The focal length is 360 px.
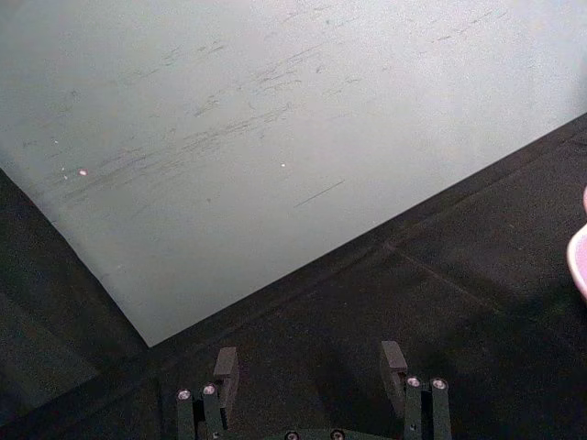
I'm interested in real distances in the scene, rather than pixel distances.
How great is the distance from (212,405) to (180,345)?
260mm

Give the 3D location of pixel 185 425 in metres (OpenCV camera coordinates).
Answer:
(-0.043, 0.082, 0.139)

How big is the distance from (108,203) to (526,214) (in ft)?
1.971

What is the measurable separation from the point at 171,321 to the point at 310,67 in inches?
21.66

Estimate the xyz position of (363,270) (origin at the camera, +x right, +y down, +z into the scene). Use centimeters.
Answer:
(7.3, 6.0, 38.3)

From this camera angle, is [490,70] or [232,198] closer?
[232,198]

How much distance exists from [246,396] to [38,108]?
51.9 centimetres

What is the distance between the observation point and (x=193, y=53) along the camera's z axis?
587 millimetres

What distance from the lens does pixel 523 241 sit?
0.339 m

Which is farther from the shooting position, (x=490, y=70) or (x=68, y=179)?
(x=490, y=70)

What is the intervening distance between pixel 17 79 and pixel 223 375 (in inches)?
22.77

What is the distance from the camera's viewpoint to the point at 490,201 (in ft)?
1.350

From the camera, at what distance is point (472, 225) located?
1.266ft

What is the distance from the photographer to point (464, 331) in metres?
0.278

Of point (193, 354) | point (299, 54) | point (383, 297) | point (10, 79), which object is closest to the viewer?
point (383, 297)

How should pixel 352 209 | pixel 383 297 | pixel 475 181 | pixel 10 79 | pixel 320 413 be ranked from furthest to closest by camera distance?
pixel 352 209, pixel 10 79, pixel 475 181, pixel 383 297, pixel 320 413

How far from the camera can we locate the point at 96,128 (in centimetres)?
56.8

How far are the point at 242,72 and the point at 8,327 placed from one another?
51.7cm

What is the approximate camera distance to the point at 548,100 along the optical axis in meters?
0.892

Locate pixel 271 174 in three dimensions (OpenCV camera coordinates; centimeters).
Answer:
(-4.6, -7.6, 69.2)

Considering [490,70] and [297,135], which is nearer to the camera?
[297,135]

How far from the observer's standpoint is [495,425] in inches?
8.33

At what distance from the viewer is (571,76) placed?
89.4cm
